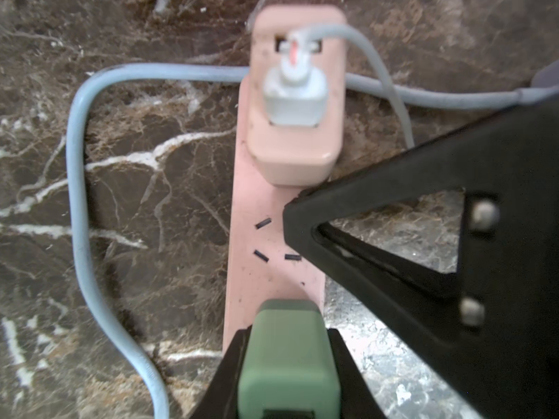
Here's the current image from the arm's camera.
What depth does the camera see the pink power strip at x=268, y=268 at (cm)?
10.3 centimetres

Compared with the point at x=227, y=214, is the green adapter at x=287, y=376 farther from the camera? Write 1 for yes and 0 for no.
0

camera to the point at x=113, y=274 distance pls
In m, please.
0.137 metres

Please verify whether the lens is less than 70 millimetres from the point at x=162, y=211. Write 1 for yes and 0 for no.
0

